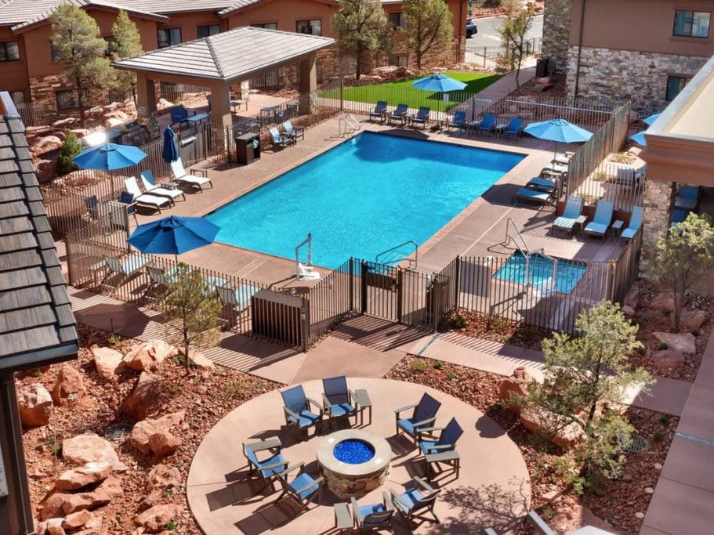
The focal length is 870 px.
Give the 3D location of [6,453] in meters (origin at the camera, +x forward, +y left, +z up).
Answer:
(10.71, 4.31, -2.30)

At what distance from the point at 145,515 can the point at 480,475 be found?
18.7 ft

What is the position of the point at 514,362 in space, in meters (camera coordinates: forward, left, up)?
(18.91, -3.42, -2.06)

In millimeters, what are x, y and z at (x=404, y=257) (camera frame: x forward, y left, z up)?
(25533, -1379, 298)

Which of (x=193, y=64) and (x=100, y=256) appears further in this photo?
(x=193, y=64)

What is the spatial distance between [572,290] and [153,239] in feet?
34.5

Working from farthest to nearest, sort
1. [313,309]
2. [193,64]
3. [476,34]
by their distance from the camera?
[476,34]
[193,64]
[313,309]

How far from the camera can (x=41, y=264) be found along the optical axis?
421 inches

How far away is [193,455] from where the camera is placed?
51.5ft

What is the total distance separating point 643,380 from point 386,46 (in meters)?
33.6

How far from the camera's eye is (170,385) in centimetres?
1776

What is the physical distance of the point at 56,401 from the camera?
57.3ft

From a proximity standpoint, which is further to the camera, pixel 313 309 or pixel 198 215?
pixel 198 215

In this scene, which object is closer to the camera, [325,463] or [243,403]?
[325,463]

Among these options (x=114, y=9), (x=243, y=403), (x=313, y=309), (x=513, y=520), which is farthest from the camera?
(x=114, y=9)

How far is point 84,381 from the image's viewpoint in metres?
18.4

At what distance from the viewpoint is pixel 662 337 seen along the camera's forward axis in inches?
758

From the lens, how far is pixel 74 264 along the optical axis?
23.1 metres

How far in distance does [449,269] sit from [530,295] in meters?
2.30

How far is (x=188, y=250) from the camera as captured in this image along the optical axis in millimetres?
20885

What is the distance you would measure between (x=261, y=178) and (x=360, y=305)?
1131cm

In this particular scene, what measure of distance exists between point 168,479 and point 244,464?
135 centimetres

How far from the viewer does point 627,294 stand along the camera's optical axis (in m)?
21.6
